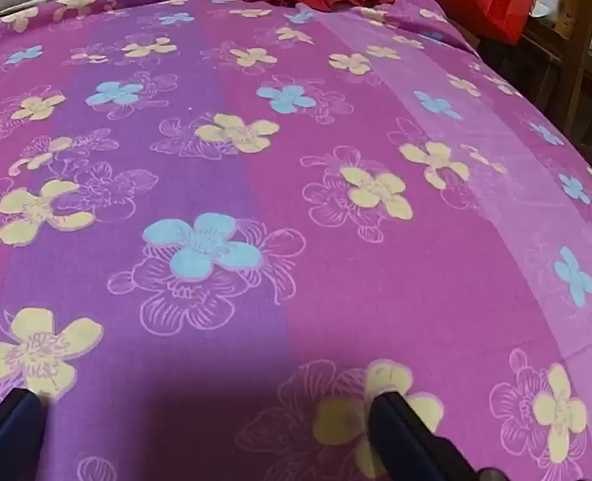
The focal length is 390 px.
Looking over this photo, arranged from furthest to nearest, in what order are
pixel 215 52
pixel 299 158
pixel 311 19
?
pixel 311 19, pixel 215 52, pixel 299 158

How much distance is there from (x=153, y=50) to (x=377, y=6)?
1.062 feet

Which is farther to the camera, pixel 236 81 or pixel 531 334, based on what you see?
pixel 236 81

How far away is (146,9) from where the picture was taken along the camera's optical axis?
14.61 inches

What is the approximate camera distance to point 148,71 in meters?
0.250

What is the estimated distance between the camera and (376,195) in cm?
19.0

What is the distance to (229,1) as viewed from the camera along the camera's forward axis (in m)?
0.418

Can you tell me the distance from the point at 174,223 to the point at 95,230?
0.109 feet

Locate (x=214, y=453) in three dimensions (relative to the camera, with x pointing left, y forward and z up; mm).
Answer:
(21, 98, -61)

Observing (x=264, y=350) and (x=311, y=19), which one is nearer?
(x=264, y=350)

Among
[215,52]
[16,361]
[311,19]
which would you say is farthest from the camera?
[311,19]

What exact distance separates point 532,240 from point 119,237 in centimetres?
21.5

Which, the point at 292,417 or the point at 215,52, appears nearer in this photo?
the point at 292,417

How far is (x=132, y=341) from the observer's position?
11.6 centimetres

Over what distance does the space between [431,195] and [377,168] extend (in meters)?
0.032

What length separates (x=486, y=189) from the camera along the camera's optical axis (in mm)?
220

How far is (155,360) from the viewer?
113 millimetres

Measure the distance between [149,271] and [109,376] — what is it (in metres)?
0.043

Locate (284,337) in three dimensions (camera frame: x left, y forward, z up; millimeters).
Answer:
(3, 129, -32)

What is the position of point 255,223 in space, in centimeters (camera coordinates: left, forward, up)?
(1.7, 16.2, 0.7)

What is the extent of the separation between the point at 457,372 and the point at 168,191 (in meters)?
0.141

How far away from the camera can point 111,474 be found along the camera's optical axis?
8.6 centimetres

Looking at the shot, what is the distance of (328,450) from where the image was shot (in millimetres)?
106
